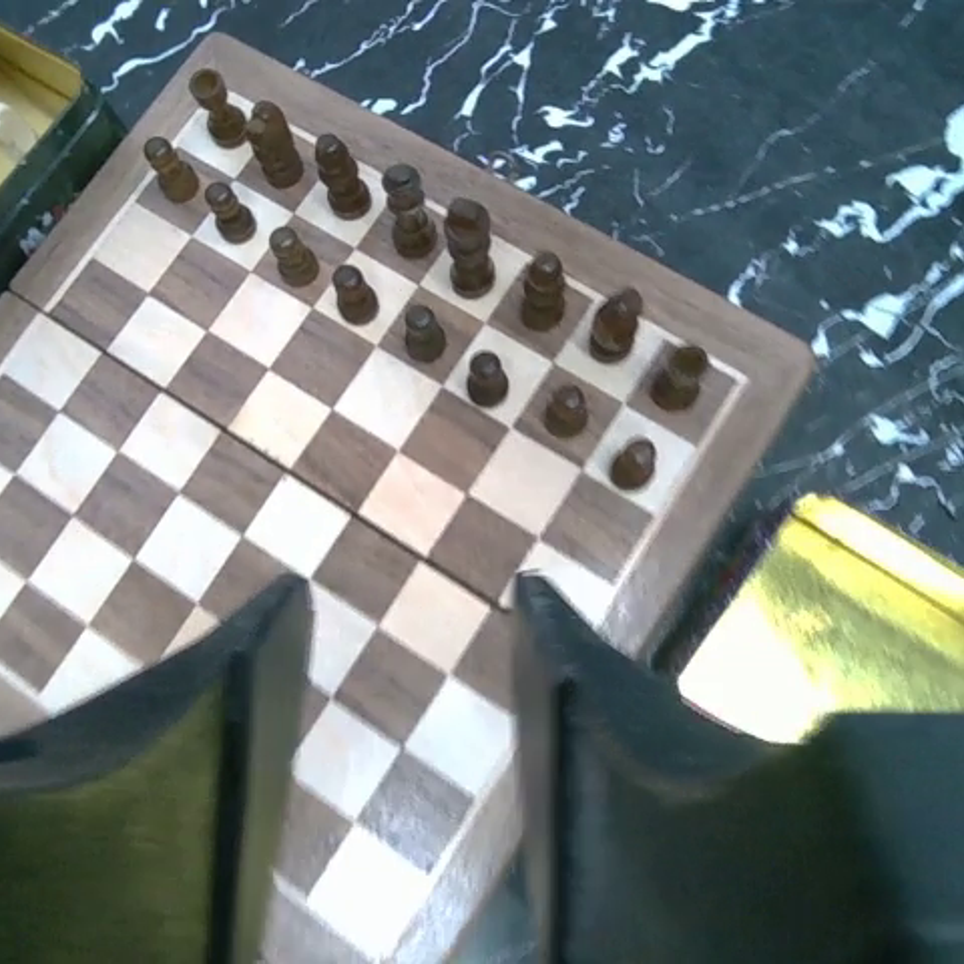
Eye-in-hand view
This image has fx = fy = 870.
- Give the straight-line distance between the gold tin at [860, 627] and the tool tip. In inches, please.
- 9 in
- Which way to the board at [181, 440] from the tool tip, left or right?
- left
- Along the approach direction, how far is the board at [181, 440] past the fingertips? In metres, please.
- 0.15 m
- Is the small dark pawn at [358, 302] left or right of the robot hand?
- left
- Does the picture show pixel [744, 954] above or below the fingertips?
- below
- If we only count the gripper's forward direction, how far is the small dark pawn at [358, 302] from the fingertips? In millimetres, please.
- 182 mm
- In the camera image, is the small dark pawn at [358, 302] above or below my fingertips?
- above
